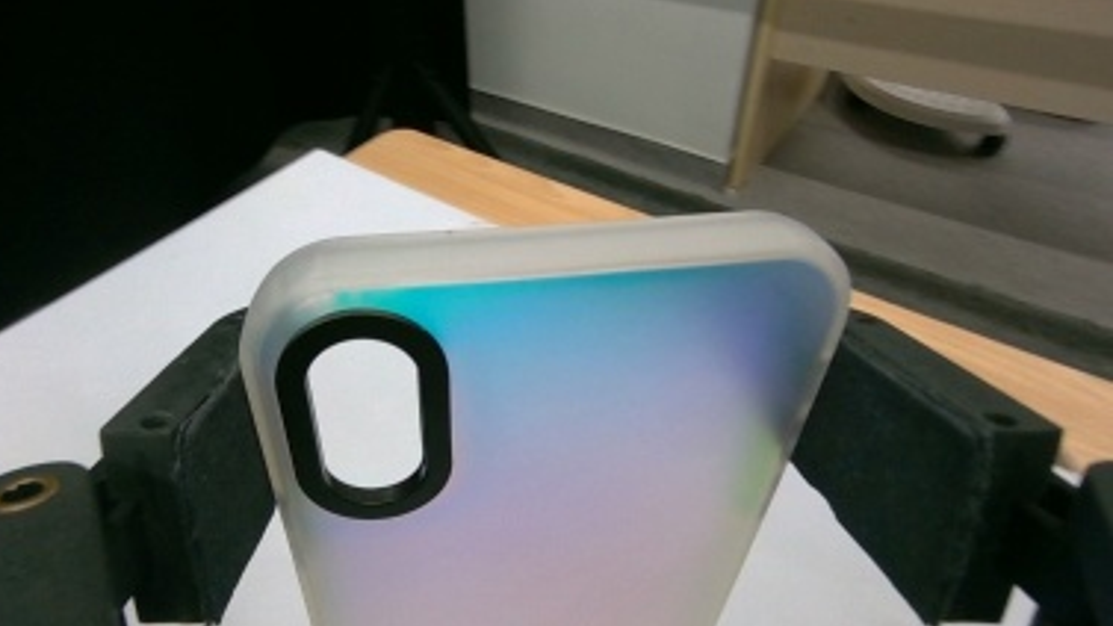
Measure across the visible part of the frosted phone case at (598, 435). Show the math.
True size ~ 6.6 cm
Endpoints: (268, 453), (799, 425)
Apparent size = sqrt((799 - 268)**2 + (453 - 425)**2) = 532 px
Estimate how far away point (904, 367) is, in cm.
7.3
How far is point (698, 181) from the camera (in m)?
1.583
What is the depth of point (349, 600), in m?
0.089
